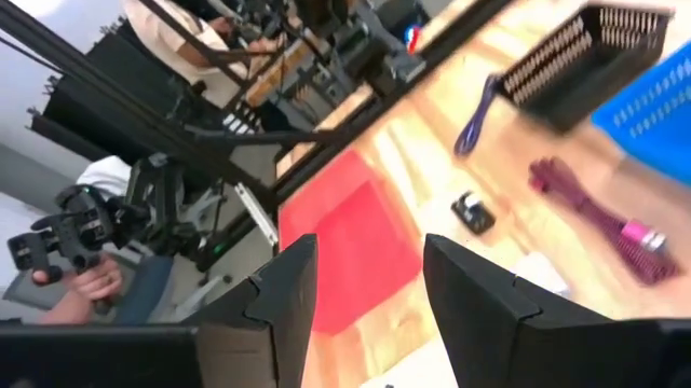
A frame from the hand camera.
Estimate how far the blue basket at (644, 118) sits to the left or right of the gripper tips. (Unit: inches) right by 11.0 inches
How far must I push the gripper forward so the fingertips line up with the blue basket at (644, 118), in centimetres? 24.5 centimetres
